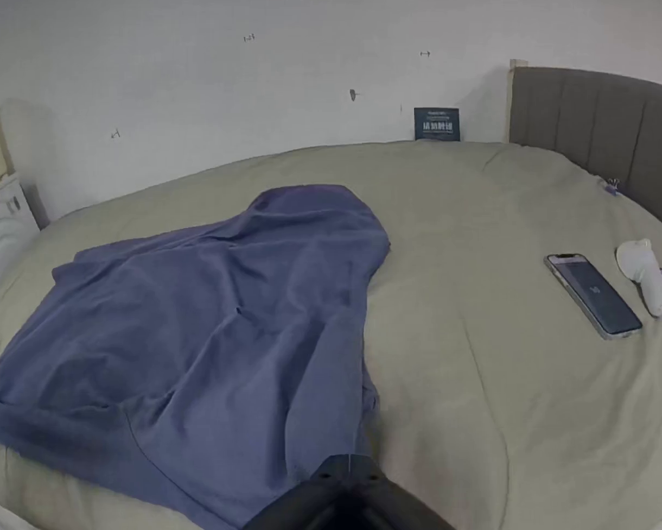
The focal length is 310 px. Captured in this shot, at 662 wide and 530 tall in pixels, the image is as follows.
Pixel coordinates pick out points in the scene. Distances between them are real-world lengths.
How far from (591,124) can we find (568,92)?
0.145m

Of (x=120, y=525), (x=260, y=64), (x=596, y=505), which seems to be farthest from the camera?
(x=260, y=64)

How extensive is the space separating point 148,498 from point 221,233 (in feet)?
1.202

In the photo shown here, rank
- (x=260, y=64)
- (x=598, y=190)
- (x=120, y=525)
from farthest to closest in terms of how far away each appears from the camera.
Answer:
(x=260, y=64), (x=598, y=190), (x=120, y=525)

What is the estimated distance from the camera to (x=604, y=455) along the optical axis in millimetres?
136

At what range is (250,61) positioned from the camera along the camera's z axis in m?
0.965

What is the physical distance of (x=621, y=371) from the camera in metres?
0.189

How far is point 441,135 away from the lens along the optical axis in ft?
3.607

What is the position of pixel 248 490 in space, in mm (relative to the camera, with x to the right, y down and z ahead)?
(-53, 132, 147)

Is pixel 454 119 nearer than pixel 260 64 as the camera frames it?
No

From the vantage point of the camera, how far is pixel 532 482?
0.140m

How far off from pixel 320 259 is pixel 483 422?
0.243 meters

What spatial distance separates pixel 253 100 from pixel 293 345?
108.6 centimetres

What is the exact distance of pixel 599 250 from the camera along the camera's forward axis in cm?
33.5

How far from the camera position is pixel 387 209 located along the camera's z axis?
49.0 centimetres

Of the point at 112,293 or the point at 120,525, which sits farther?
the point at 112,293

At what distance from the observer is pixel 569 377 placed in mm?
200

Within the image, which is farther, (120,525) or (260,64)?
(260,64)

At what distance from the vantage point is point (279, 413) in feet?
0.604

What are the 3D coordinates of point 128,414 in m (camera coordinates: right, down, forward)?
(-0.176, 0.116, 0.204)

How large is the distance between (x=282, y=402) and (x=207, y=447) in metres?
0.063

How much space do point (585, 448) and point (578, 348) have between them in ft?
0.345

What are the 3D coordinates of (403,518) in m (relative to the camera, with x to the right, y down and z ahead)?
(0.017, 0.061, 0.056)
